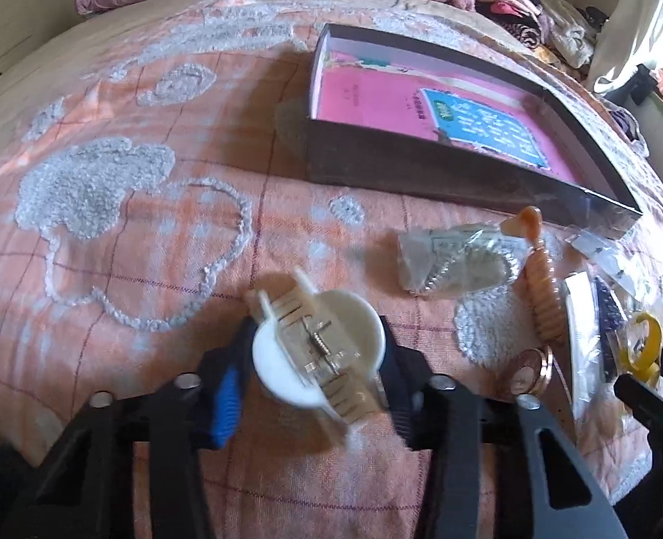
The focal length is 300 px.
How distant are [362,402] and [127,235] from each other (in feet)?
0.445

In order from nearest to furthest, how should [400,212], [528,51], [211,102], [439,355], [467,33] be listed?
[439,355], [400,212], [211,102], [467,33], [528,51]

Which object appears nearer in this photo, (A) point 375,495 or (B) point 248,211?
(A) point 375,495

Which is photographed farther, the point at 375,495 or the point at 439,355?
the point at 439,355

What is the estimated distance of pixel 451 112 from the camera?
0.223m

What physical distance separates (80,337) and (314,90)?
19.5cm

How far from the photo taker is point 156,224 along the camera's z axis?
0.134m

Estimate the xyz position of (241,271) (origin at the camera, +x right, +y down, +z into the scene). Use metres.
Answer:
(-0.039, 0.001, 0.129)

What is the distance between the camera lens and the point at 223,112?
0.625 feet

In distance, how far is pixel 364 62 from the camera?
26.7 cm

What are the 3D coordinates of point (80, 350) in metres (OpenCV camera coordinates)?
(-0.115, 0.040, 0.100)

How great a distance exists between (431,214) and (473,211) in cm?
3.2

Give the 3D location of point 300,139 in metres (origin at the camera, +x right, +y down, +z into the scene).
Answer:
(-0.020, -0.083, 0.180)

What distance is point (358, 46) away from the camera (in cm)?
26.4

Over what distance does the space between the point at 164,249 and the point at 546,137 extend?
378 mm

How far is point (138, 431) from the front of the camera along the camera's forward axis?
0.198 feet

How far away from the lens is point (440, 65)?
274 mm

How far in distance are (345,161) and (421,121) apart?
0.106m

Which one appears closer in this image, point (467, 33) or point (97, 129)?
point (97, 129)

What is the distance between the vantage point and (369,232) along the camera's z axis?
149 mm

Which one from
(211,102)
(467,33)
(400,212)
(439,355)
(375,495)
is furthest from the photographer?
(467,33)

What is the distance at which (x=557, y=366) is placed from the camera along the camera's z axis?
115 mm

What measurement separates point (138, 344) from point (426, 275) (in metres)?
0.132
